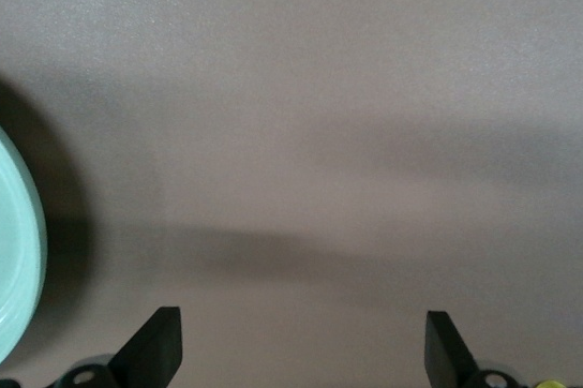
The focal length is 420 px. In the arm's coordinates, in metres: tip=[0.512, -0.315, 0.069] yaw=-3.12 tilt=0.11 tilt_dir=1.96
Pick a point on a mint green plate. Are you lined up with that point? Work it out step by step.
Mint green plate: at (1, 303)
Going straight down, the gripper lands at: (306, 257)
Gap right in the image ≈ -0.169 m
Gap up in the image ≈ -0.019 m
Image right, in the arm's axes = (cos(yaw), sin(yaw)) = (cos(-3.12), sin(-3.12)) = (-1.000, -0.022)
Image up, in the arm's axes = (-sin(yaw), cos(yaw)) = (0.022, -1.000)
Move = gap right * image right + gap up * image up = -0.169 * (-1.000, -0.022) + (-0.019) * (0.022, -1.000) = (0.169, 0.023) m
New position = tip + move = (0.512, -0.315) + (0.169, 0.023) = (0.681, -0.292) m
Distance to move = sqrt(0.169^2 + 0.023^2) = 0.171 m
Lined up (within 0.02 m)? 0.171 >= 0.02, so no
